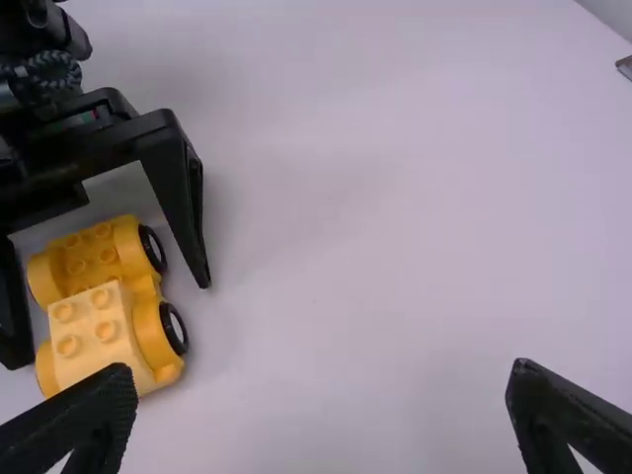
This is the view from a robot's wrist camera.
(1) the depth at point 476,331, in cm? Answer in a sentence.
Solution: The distance between the lens and point 476,331 is 20.1 centimeters.
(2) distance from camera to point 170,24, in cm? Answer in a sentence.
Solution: Relative to the camera, point 170,24 sits at a depth of 32.1 centimeters.
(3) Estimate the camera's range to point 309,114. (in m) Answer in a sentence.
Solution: The distance between the lens and point 309,114 is 0.271 meters.
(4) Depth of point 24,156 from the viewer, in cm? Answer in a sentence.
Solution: The distance between the lens and point 24,156 is 16.7 centimeters.
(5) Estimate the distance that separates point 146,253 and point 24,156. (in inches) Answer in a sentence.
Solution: A string stretched from point 146,253 to point 24,156 would measure 2.6 inches.
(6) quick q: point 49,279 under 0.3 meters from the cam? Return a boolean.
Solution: True
